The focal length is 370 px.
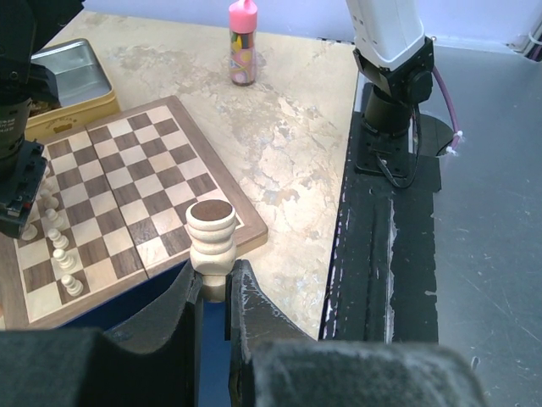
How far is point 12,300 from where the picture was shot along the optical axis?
0.349 metres

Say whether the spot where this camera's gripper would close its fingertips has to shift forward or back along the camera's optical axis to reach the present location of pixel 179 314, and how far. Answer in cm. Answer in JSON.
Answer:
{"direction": "back", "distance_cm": 6.0}

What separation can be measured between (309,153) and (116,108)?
29.5 cm

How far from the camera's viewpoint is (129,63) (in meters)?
0.650

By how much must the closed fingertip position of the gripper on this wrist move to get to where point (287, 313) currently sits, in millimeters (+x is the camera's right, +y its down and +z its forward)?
(37, 90, 240)

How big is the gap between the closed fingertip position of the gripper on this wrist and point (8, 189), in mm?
258

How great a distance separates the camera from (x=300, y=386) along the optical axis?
0.031 meters

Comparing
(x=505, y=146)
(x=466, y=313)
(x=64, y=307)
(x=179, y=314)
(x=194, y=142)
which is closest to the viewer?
(x=179, y=314)

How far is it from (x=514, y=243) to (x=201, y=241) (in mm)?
449

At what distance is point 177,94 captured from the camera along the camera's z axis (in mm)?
600

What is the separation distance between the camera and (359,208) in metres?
0.472

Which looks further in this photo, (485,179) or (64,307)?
(485,179)

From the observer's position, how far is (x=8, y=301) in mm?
348

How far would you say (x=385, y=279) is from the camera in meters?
0.410

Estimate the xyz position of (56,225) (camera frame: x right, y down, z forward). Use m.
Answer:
(-0.248, 0.026, 0.400)

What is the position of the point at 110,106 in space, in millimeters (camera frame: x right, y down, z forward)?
(-237, -143, 519)

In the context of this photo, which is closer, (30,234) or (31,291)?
(31,291)

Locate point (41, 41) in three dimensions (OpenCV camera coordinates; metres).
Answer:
(-0.143, -0.101, 0.215)

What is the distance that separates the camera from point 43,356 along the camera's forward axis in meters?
0.030

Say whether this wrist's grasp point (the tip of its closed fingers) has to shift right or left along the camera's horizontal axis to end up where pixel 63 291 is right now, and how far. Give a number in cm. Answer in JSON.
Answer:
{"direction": "left", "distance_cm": 19.6}

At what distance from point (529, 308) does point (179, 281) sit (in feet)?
1.382

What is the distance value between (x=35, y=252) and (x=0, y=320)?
77 millimetres

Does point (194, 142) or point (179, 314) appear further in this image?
point (194, 142)

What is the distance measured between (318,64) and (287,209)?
0.332 m

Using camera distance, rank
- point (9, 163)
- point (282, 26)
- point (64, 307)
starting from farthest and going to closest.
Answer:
point (282, 26), point (64, 307), point (9, 163)

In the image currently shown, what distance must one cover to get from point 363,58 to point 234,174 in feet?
0.719

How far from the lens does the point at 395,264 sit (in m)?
0.420
